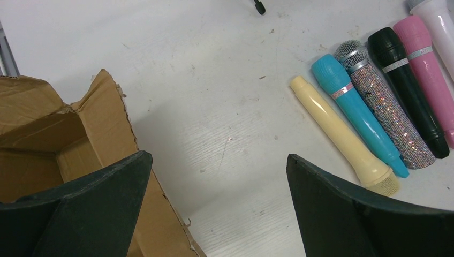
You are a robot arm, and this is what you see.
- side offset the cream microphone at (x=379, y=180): Right by 233 millimetres
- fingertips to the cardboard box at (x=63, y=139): 318 millimetres
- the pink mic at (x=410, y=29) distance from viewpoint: 387 millimetres
